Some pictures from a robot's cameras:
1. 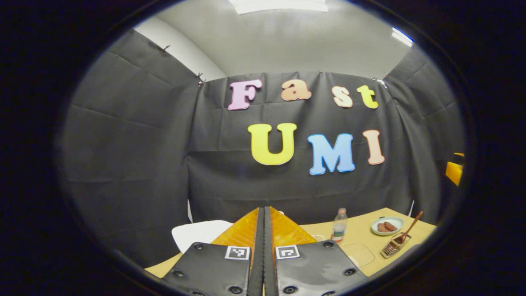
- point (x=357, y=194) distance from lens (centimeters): 72.5
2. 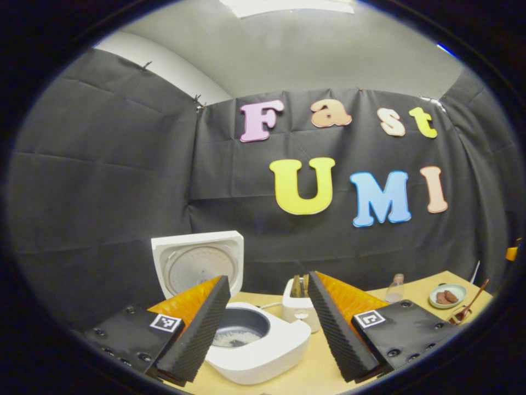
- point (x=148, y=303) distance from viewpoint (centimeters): 61.7
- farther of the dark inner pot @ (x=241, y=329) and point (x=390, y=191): point (x=390, y=191)
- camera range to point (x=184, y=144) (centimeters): 108.4
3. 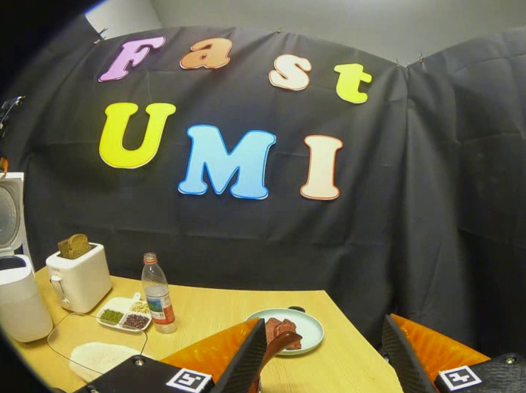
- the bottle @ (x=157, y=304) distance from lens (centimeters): 44.1
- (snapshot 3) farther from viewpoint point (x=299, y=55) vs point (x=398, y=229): point (x=299, y=55)
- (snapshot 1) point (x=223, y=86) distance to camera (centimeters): 117.7
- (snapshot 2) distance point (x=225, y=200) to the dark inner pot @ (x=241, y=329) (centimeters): 76.7
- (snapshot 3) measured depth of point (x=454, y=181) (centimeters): 64.7
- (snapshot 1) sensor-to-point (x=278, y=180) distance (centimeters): 89.3
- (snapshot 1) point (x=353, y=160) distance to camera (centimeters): 79.4
